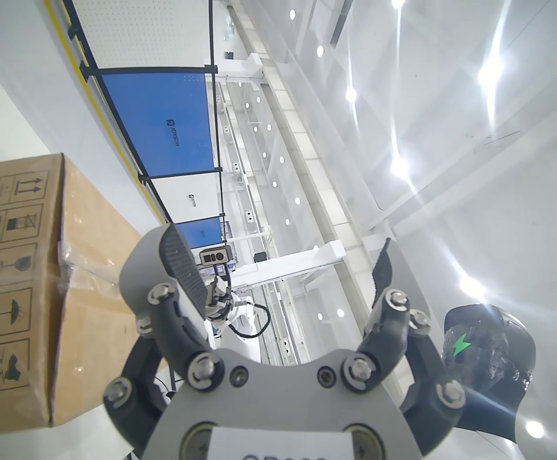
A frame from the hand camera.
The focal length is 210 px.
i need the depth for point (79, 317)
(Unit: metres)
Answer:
0.18
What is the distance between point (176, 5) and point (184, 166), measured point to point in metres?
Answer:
1.90
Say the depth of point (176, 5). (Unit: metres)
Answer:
1.52
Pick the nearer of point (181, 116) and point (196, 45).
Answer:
point (196, 45)
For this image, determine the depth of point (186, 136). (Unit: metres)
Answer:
2.66
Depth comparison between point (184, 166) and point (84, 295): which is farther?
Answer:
point (184, 166)
